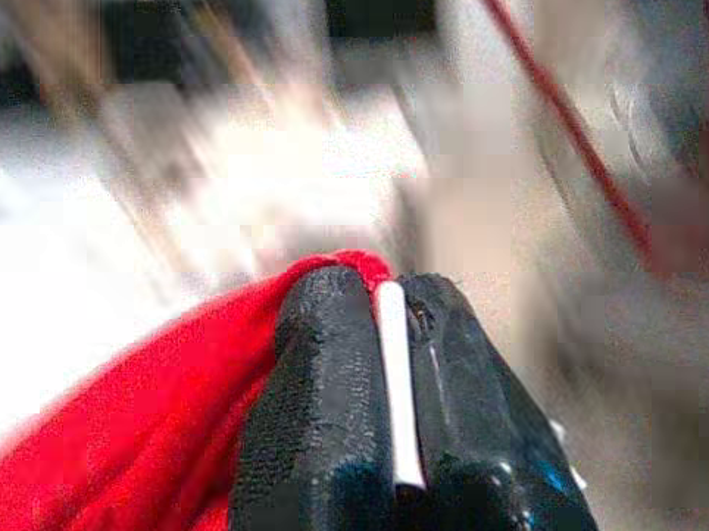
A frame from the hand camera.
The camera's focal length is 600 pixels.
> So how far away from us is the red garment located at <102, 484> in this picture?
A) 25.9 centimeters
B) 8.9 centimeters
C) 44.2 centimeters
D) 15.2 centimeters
B
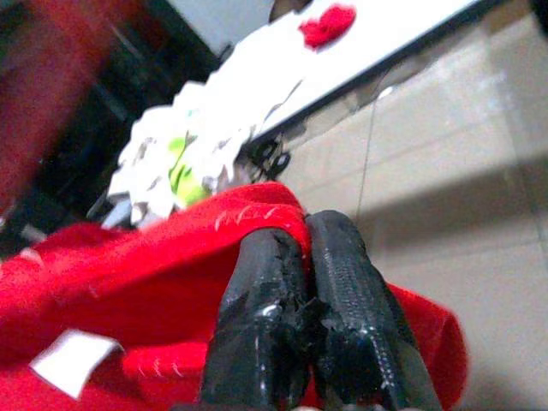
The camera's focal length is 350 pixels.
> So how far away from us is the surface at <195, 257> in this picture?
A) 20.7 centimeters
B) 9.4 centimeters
B
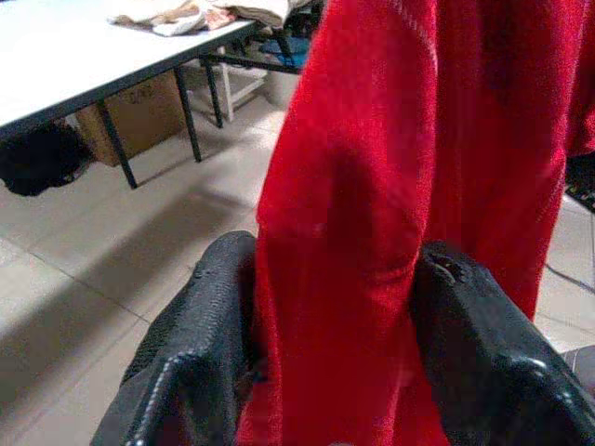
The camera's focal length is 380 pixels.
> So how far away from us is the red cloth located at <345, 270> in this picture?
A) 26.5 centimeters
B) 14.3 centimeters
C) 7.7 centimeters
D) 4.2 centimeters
C
